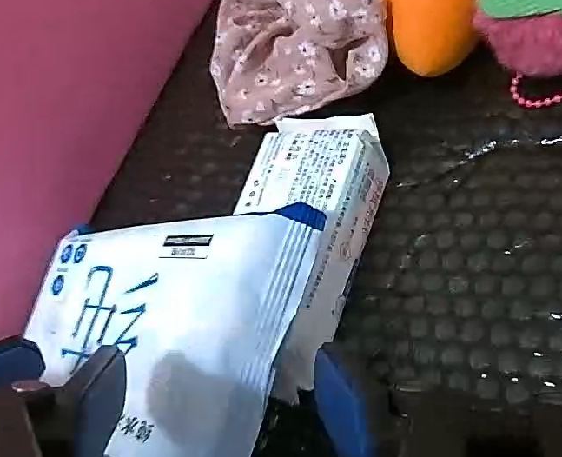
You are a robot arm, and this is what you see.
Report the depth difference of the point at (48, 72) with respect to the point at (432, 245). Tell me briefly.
by 6.9 cm

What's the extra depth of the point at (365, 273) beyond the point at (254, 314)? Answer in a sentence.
That's about 4.4 cm.

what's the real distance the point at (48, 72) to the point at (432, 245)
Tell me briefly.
About 17.2 cm.

